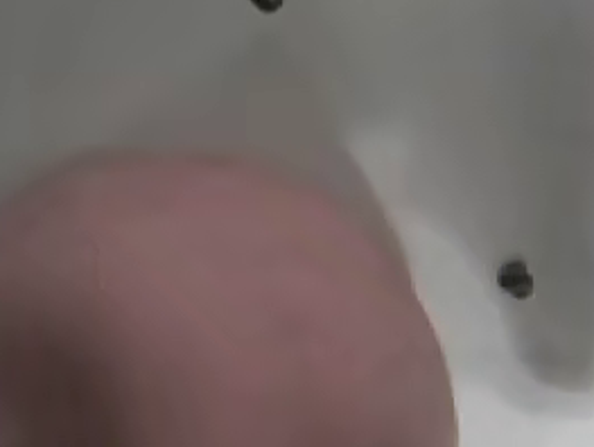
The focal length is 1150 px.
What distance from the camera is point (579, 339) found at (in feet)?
0.486

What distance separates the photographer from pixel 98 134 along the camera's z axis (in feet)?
0.448

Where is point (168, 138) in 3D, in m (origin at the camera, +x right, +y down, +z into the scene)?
(-0.015, -0.010, 0.136)

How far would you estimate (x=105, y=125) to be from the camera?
13.6cm

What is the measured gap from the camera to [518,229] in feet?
0.465

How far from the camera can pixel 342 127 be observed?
0.136 metres

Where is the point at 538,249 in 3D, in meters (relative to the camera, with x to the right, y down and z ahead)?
(0.029, 0.003, 0.143)

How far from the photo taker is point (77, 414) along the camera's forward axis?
112 millimetres

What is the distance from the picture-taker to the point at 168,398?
112mm

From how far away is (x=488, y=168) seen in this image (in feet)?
0.454

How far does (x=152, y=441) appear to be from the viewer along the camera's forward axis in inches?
4.38

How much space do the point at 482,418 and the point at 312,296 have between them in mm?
44

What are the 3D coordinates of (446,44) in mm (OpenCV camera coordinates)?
(17, -21, 132)
